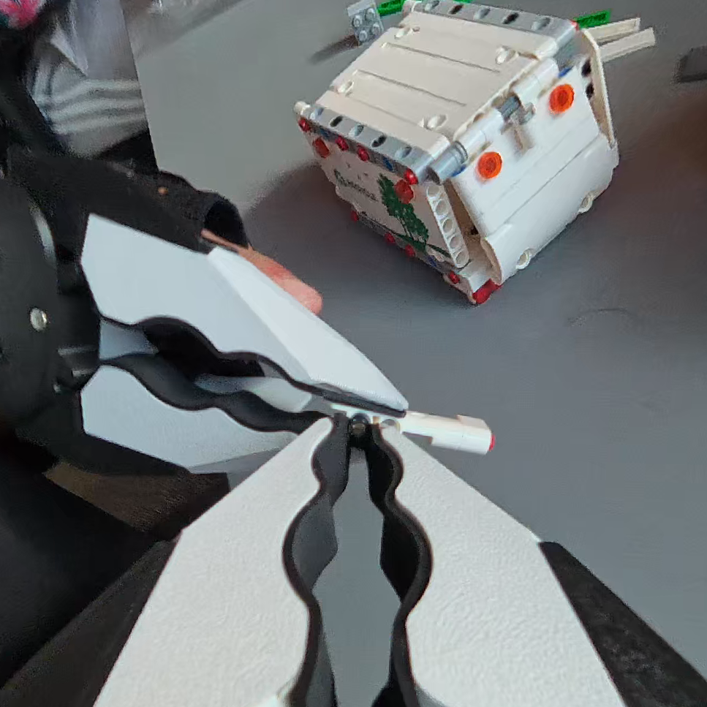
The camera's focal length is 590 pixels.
1. how far away is pixel column 248, row 548 from pixel column 361, row 346
Measure in millimeters.
Around 186 millimeters.
2. Estimate the real-world distance between pixel column 597, row 95 and pixel column 410, row 297. Measure in millimeters.
Around 98 millimeters.
3. Could you estimate how far pixel column 597, row 95 is from the camera in millimeters?
Around 232 millimeters.
4. Length of the straight line joining pixel column 164, row 452 and pixel column 135, row 101 in millimeters?
Around 1001 millimeters.
5. Find the distance between pixel column 410, row 297 and the camera. Measure in millimeters.
Around 275 millimeters.
6. What depth would a depth sensor at the camera report for pixel column 361, row 346 in millimeters?
Around 271 millimeters.
7. Less than 460 millimeters between the lens and pixel column 135, row 101?
No.
